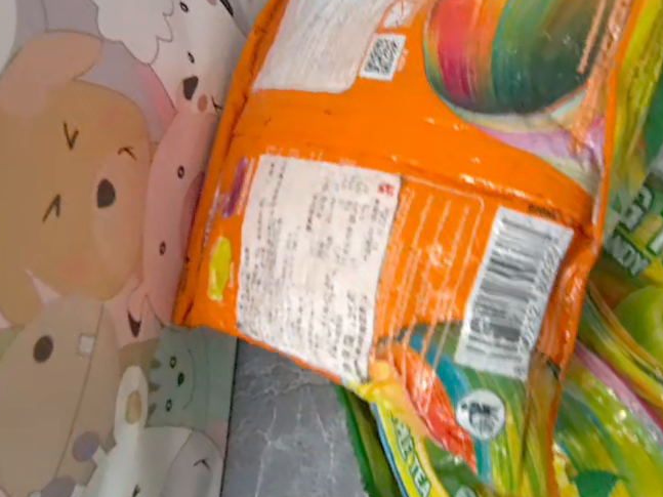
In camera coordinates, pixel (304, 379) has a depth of 255 mm.
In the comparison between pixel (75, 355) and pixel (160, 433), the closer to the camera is pixel (75, 355).
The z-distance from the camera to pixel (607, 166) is 145 mm.
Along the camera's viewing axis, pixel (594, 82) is 149 mm out.
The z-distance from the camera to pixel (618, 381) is 151 mm.
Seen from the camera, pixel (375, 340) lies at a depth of 164 mm.
